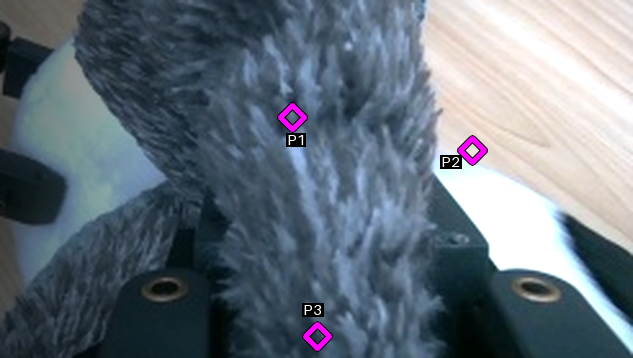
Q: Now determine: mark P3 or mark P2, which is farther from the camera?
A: mark P2
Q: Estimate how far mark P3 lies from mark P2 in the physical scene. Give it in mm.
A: 213
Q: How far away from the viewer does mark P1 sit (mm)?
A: 73
